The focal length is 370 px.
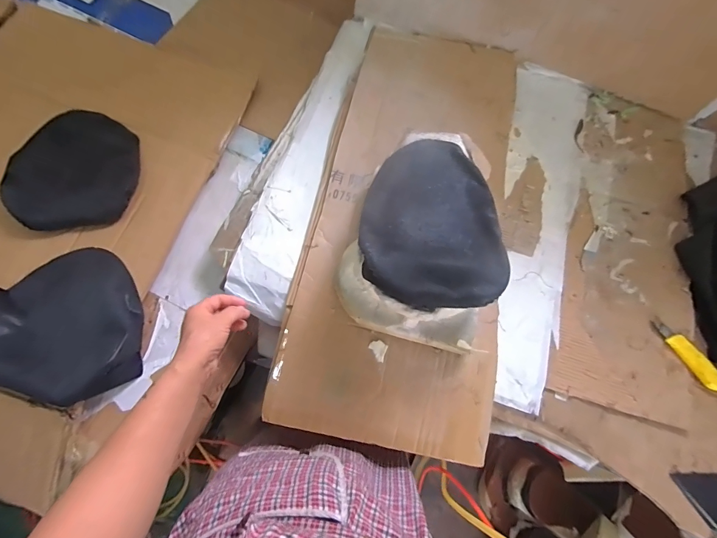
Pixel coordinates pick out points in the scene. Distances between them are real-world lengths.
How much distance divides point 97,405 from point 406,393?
0.542m

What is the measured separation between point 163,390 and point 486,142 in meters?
0.740

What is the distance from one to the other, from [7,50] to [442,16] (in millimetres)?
1017

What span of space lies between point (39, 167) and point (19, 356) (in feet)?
1.251

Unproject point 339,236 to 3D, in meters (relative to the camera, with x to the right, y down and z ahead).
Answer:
(-0.036, -0.061, 0.696)

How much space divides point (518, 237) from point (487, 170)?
0.523 ft

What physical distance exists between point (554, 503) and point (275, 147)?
128.5 cm

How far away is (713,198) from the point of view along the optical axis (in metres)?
0.783

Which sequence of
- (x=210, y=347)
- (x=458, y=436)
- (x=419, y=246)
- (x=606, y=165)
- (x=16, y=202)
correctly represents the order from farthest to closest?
(x=606, y=165) → (x=16, y=202) → (x=458, y=436) → (x=419, y=246) → (x=210, y=347)

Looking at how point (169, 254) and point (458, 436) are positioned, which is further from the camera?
point (169, 254)

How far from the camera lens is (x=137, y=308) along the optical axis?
701 millimetres

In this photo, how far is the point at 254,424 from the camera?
3.974 feet

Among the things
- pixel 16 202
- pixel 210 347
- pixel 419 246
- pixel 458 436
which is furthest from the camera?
pixel 16 202

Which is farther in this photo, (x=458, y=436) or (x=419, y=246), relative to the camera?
(x=458, y=436)

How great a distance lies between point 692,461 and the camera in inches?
24.54

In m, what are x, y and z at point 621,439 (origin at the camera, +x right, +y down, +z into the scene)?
(0.446, 0.290, 0.632)

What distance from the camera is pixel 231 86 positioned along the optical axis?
885mm

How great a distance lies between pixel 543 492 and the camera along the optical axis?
1.148 metres

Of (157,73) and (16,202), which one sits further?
(157,73)

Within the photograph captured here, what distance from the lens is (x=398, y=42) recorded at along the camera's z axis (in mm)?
861

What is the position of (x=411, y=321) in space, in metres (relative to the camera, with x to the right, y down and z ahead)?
(0.086, 0.086, 0.607)

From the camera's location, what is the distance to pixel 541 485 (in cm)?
115.6

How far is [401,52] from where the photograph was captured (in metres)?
0.843
